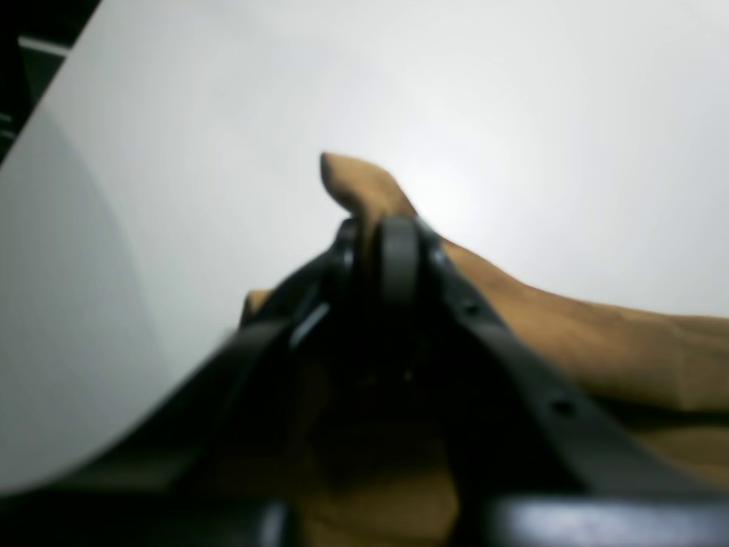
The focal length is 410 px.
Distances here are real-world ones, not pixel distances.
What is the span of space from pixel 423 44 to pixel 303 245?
0.17 m

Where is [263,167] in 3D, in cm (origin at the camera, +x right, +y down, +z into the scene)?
(-5.8, -6.2, 24.4)

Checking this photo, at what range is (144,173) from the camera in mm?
235

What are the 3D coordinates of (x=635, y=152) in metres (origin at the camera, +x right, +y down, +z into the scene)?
(0.186, -0.083, 0.276)

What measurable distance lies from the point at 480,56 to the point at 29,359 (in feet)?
1.06

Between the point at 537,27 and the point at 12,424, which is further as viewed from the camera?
the point at 537,27

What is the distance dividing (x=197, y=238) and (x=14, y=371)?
101 millimetres

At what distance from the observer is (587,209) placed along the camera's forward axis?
258mm

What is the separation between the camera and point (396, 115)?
0.27m

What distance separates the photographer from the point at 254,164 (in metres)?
0.24

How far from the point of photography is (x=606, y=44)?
30.8cm

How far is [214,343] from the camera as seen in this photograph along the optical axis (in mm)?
208

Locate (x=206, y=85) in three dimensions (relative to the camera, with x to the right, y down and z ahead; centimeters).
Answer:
(-9.8, -11.6, 25.9)

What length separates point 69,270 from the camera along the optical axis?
0.21m

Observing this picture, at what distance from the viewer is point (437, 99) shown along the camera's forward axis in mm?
274

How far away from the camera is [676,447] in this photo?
0.619 feet

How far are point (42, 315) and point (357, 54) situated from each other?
0.785ft

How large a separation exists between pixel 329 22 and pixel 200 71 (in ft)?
0.31

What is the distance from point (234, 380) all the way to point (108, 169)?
8.61 inches

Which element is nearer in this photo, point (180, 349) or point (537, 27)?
point (180, 349)
